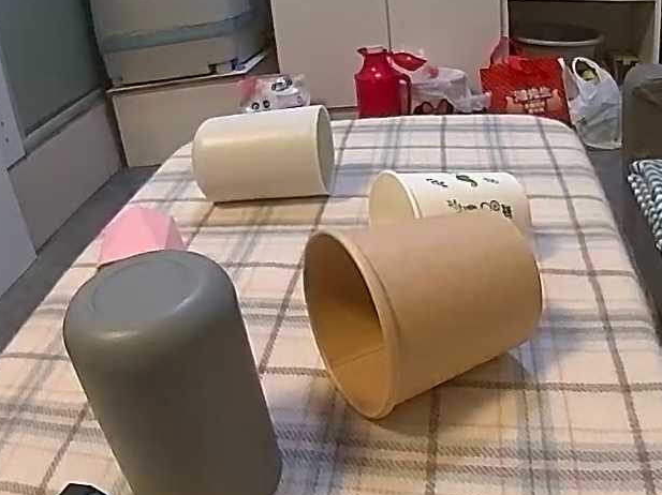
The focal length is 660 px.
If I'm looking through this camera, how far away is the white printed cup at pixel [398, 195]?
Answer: 366 mm
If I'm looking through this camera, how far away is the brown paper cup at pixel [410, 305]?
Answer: 268 mm
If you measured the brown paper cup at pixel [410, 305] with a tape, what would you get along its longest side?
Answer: 116 mm
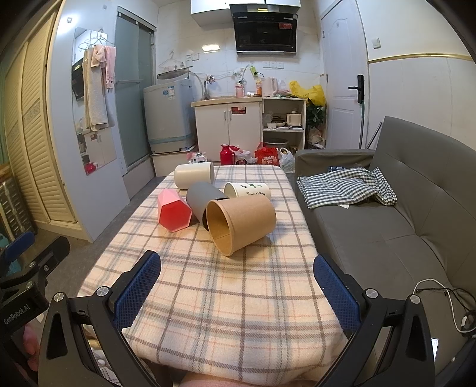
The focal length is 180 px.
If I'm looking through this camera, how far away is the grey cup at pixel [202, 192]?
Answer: 340 mm
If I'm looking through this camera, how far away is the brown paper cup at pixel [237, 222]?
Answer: 247 mm
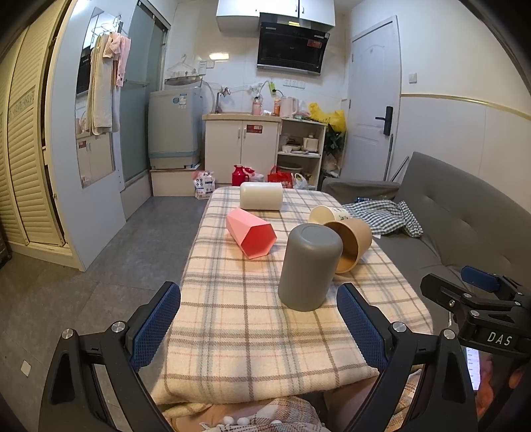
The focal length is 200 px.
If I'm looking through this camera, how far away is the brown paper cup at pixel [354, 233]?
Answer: 286 mm
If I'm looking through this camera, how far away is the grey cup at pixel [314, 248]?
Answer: 214 mm
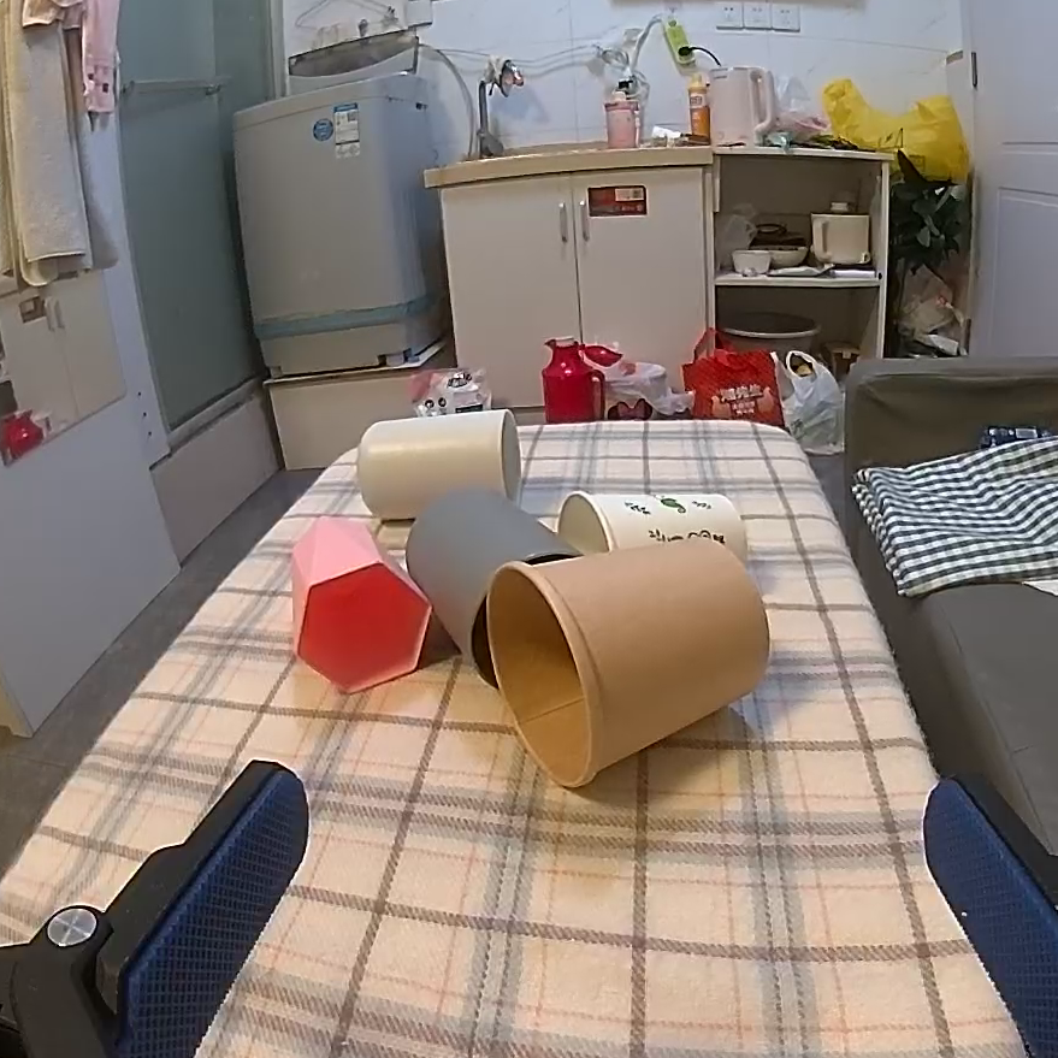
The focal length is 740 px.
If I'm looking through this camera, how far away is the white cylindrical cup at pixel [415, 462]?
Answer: 466 mm
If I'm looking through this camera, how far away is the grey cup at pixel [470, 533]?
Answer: 341 mm
